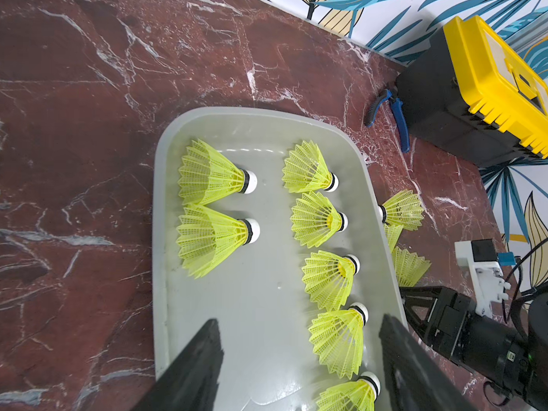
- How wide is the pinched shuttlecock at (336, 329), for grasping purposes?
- For the pinched shuttlecock at (336, 329), the width is 2.4 inches.
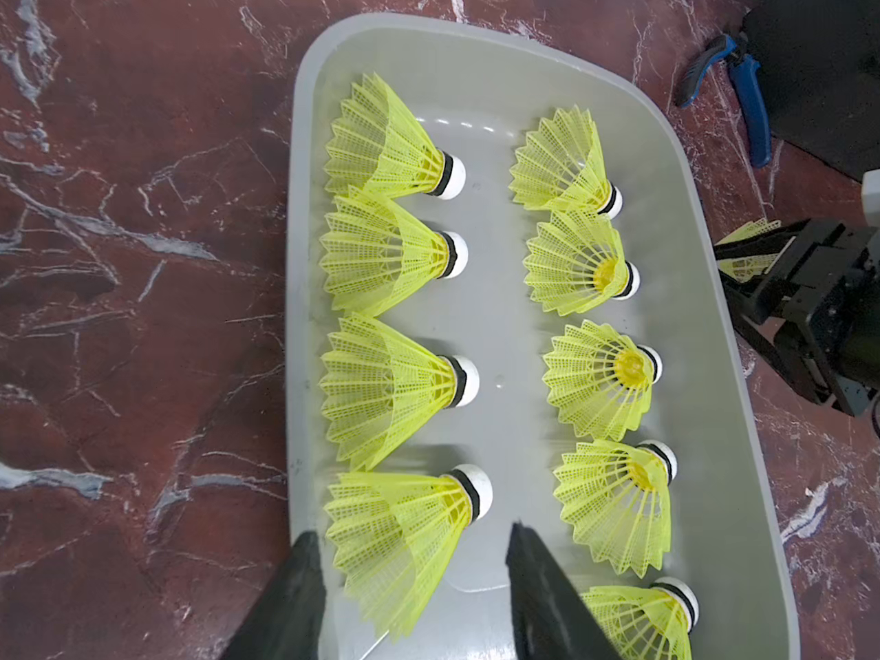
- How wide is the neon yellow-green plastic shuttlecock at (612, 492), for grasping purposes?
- For the neon yellow-green plastic shuttlecock at (612, 492), the width is 2.3 inches.
